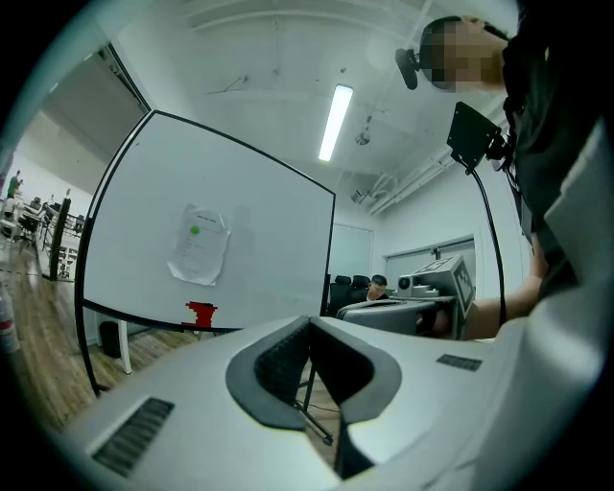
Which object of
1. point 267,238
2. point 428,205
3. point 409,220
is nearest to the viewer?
point 267,238

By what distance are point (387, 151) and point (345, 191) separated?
145.1 cm

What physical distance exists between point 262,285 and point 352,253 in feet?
9.434

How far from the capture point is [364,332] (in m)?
0.073

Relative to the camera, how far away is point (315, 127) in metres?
2.163

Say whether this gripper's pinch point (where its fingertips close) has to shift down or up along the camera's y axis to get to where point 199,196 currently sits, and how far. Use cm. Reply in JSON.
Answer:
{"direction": "up", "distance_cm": 25.0}

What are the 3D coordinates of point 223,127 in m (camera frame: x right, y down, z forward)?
(-1.687, -2.384, 2.201)

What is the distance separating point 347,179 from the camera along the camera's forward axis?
3.274m

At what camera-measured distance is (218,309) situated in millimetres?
499

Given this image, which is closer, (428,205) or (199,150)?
(199,150)

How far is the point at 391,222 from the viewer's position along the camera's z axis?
10.628ft

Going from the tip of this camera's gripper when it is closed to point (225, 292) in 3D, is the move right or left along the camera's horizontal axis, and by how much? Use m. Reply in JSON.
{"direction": "left", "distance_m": 0.334}

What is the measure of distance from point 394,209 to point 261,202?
138.34 inches

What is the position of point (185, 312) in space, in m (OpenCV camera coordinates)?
(-0.455, 0.254, 0.422)

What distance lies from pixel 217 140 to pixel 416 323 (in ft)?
2.894

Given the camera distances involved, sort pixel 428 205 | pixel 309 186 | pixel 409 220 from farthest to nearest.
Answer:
pixel 409 220
pixel 428 205
pixel 309 186

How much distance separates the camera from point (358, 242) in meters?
3.332

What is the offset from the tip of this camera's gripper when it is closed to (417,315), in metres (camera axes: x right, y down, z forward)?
(0.100, 0.015, 0.002)

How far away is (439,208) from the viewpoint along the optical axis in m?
1.999

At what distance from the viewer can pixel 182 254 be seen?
44.2 centimetres

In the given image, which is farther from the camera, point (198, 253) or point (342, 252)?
point (342, 252)

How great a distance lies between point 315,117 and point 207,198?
2.515m

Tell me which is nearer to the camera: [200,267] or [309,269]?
[200,267]

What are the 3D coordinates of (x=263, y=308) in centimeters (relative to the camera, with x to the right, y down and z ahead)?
(-19.8, 29.1, 61.6)

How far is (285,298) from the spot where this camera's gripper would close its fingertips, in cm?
63.1

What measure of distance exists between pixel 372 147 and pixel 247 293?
3.101 metres

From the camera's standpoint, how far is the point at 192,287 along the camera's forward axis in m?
0.451
